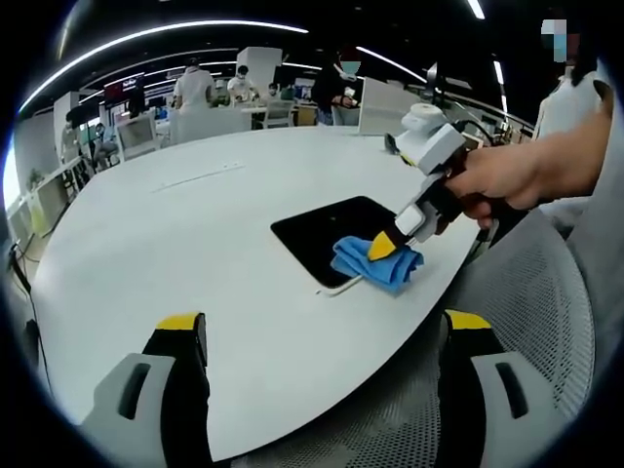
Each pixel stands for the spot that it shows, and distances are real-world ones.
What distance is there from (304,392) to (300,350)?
0.048 metres

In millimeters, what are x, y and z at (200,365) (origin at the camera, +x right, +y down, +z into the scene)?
(-52, 58, 65)

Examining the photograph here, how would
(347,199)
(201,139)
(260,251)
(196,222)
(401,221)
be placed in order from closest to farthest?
(401,221)
(260,251)
(196,222)
(347,199)
(201,139)

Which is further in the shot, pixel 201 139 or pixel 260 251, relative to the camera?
pixel 201 139

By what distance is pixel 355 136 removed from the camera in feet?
3.732

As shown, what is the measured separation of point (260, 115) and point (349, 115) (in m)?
2.163

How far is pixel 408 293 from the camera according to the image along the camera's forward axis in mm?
260

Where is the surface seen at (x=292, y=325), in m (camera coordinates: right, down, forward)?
(-0.031, 0.105, 0.216)

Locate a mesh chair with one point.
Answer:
(531, 302)

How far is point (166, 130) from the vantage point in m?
2.014

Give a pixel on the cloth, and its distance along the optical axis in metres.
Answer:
(375, 263), 0.254 metres

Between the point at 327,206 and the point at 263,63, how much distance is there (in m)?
4.753

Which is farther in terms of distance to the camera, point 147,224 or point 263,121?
point 263,121

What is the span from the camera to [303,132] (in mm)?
1140

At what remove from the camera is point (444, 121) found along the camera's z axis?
173 millimetres

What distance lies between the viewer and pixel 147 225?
33.8 cm

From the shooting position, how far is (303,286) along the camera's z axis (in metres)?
0.264

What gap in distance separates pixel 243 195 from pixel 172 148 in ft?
2.897

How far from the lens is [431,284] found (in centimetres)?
27.4
